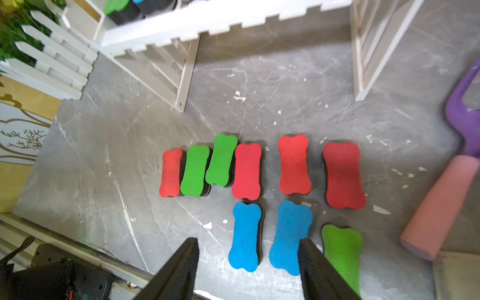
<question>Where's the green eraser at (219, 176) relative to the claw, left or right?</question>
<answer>left</answer>
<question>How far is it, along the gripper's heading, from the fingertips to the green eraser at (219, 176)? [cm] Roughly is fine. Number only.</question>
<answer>13</answer>
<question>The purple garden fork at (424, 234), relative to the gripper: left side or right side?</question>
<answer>right</answer>
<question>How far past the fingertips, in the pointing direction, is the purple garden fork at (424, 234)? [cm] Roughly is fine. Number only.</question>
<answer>5</answer>
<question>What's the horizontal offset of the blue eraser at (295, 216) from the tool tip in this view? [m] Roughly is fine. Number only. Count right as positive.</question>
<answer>+0.06</answer>
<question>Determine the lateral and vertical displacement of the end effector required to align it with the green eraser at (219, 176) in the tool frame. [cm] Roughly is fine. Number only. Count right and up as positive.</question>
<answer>[-4, -5]</answer>
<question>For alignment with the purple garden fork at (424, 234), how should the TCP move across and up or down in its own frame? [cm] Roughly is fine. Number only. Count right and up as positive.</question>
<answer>[+17, -5]</answer>
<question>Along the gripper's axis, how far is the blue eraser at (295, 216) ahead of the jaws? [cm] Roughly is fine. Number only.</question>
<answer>8</answer>
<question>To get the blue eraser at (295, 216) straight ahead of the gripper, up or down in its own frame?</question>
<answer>down</answer>
